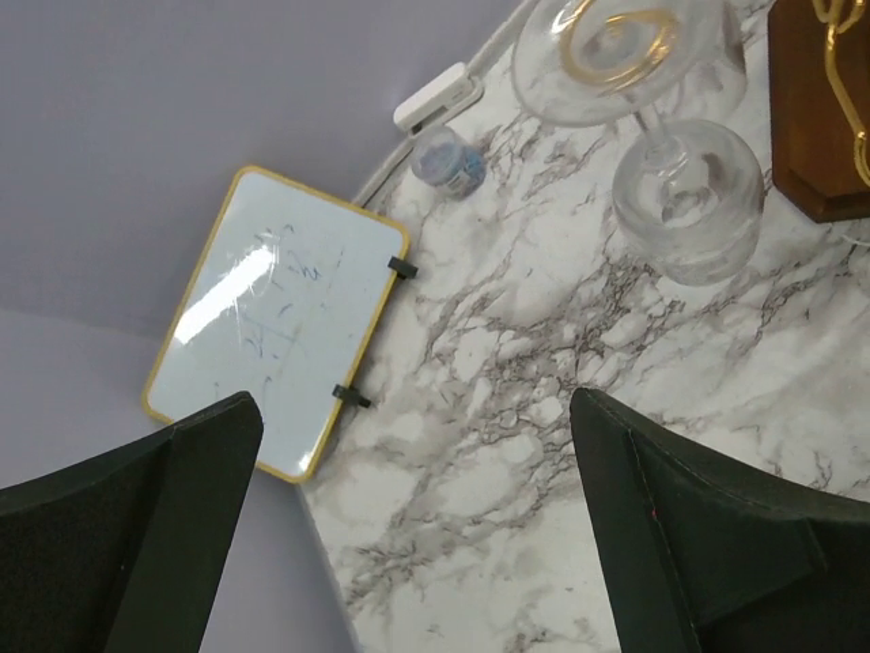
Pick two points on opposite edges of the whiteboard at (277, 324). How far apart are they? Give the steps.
Actual size ≈ 21.1 cm
Edges: (187, 286), (359, 359)
Apparent size = √((359 - 187)² + (359 - 286)²) = 187 px
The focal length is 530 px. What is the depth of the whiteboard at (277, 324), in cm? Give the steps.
Depth = focal length × actual size / apparent size = 530 × 21.1 / 187 = 59.8 cm
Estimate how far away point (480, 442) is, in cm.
48.5
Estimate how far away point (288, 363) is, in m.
0.574
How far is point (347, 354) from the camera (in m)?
0.567
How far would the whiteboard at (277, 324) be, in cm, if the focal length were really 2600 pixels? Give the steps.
Depth = focal length × actual size / apparent size = 2600 × 21.1 / 187 = 293.4 cm
